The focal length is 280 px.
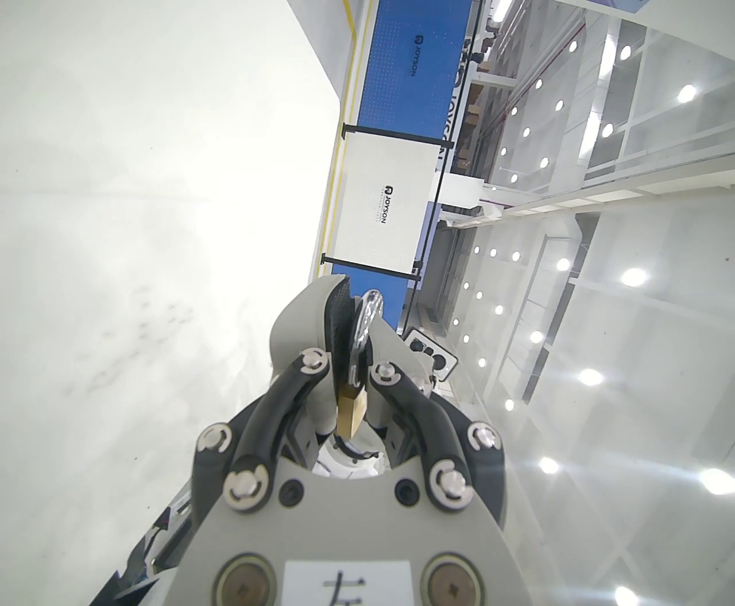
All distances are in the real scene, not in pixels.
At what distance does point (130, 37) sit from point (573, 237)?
29.196 feet

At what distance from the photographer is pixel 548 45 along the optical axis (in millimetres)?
7093

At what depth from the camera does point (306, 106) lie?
392 mm

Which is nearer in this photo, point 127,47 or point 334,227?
point 127,47

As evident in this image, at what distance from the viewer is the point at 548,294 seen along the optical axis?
7159mm

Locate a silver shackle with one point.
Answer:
(367, 321)

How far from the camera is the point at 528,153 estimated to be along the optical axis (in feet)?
25.79

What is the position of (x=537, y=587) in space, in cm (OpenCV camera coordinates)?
(395.1, 618.3, 532.9)

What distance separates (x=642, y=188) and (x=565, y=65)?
4.72 m

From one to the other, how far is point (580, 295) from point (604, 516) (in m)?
4.59

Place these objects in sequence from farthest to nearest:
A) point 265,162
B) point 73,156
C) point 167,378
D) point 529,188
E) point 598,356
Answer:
point 529,188, point 598,356, point 265,162, point 167,378, point 73,156

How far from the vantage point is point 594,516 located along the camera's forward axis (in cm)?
485.6

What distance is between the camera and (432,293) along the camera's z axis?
10079mm

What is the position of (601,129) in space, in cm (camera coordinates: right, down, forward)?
(562.0, -396.8, 580.0)

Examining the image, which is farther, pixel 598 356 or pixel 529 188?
pixel 529 188

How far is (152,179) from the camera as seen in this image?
188mm

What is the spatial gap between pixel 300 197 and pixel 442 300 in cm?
1011.3

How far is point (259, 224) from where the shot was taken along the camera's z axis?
1.169ft
